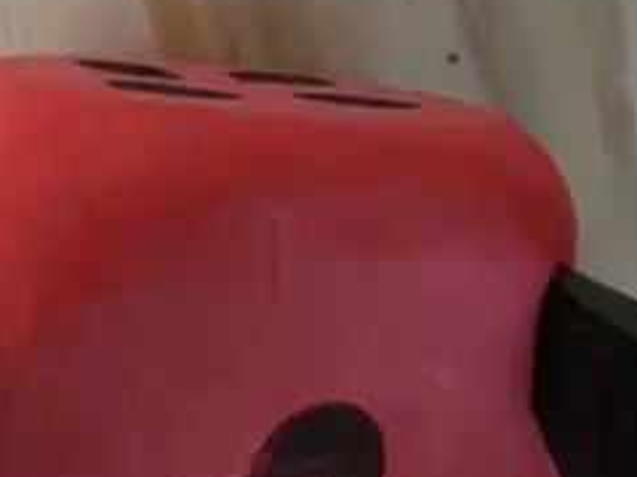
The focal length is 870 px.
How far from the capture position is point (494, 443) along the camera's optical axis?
10.1cm

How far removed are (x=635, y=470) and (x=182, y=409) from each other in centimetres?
4.4

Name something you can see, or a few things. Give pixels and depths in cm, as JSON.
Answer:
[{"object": "red die", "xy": [251, 342], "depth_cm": 8.7}]

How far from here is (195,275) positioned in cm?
8.3

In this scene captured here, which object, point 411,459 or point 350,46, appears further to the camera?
point 350,46

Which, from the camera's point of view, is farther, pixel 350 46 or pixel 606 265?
pixel 606 265

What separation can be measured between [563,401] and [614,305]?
12 mm

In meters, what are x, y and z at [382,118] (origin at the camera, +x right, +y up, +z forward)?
(0.006, 0.013, 0.093)

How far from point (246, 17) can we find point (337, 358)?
7.6cm

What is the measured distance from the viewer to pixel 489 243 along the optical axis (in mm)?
94

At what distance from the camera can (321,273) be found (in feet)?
0.288

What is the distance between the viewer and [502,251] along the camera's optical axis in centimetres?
9.5

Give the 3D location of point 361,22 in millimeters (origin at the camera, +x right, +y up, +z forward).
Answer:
(7, 38, 152)

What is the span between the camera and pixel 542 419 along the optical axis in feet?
0.350

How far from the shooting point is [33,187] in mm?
78

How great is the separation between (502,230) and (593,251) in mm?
95

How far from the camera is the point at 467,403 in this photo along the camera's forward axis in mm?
99

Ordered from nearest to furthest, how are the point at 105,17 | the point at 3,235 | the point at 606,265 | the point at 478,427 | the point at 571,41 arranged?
the point at 3,235, the point at 478,427, the point at 105,17, the point at 571,41, the point at 606,265
